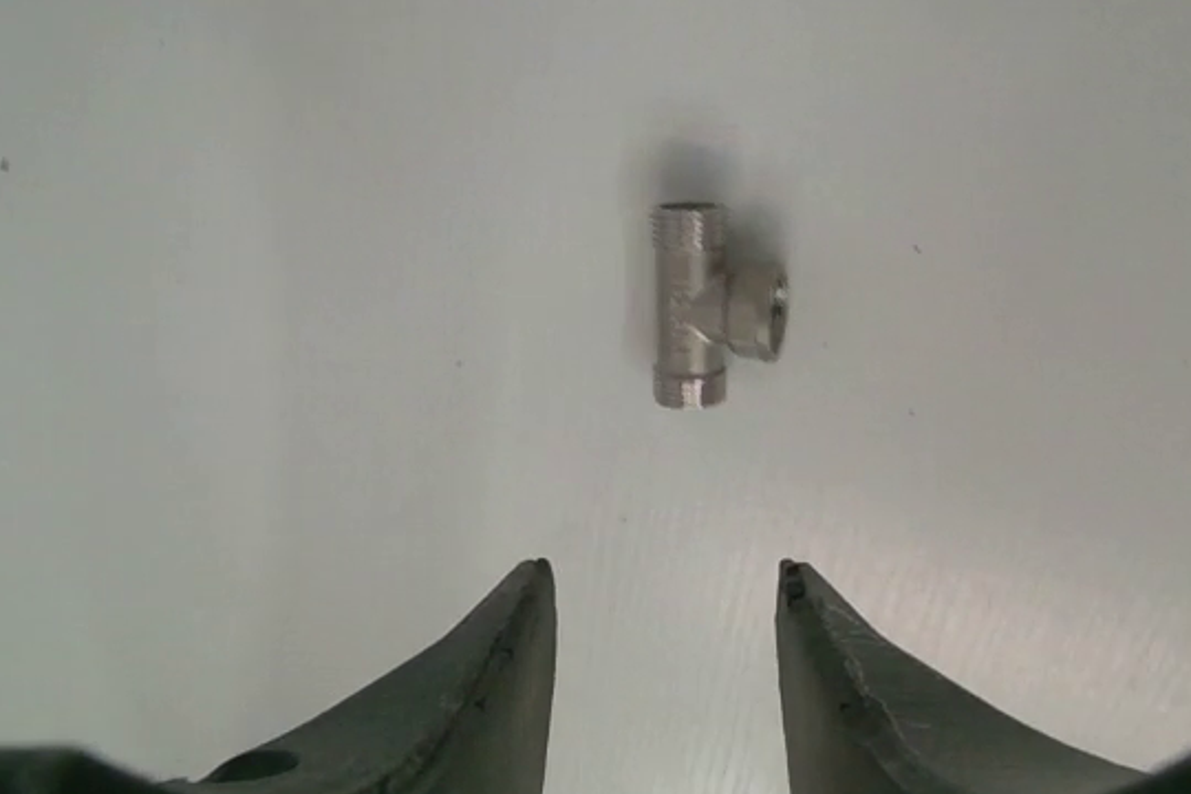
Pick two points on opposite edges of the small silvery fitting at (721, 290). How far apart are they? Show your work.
Physical size: about 5.0 cm
Edges: (720, 205), (723, 399)
Apparent size = sqrt((723 - 720)^2 + (399 - 205)^2) = 194 px
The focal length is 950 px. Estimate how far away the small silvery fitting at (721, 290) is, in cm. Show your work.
Distance from the camera = focal length * physical size / apparent size = 950 * 5.0 / 194 = 24.5 cm
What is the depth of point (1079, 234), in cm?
23.3
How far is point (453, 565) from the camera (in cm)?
30.8
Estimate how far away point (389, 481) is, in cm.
30.0
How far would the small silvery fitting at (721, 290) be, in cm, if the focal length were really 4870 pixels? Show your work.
Distance from the camera = focal length * physical size / apparent size = 4870 * 5.0 / 194 = 125.5 cm
